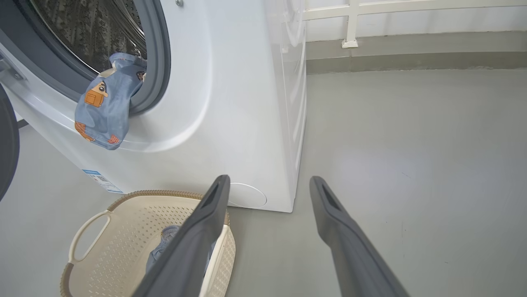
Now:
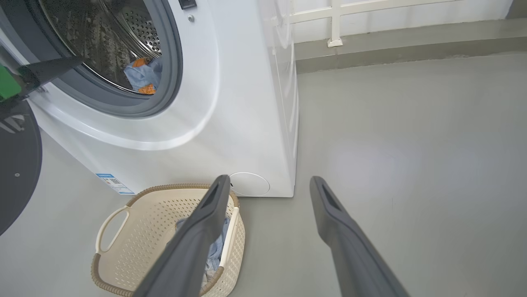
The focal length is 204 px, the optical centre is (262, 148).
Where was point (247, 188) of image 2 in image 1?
[241, 200]
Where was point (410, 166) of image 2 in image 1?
[425, 186]
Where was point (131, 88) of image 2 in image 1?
hidden
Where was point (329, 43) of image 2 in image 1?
[343, 44]
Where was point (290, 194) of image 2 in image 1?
[289, 209]
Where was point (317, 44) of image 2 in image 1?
[330, 44]
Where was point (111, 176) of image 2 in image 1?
[98, 174]
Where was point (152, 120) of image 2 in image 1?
[141, 118]
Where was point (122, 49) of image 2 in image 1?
[119, 36]
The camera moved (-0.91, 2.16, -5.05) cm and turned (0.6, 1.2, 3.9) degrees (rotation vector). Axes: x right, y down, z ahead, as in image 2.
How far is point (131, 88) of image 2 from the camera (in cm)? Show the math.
Match in image 1: hidden, so can't triangulate
Estimated depth ≈ 45.0 cm
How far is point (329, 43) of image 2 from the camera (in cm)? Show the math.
Match in image 1: (343, 44)
Lens distortion: small
Corrected for the turn = (343, 44) rotated by (-0.6, -1.2, -3.9) degrees = (331, 42)
Parallax in x = 331 - 329 = 2 px, too small to triangulate
Estimated depth ≈ 94.4 cm
